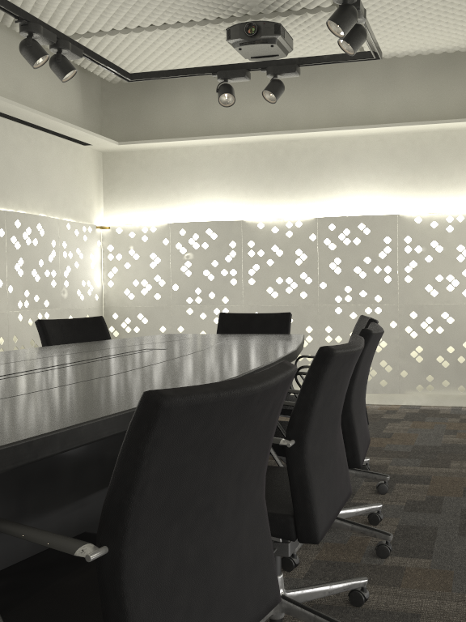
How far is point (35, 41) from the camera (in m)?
3.144
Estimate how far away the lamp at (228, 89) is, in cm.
389.8
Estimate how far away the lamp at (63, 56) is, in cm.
342.4
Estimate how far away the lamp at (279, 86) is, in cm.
383.9
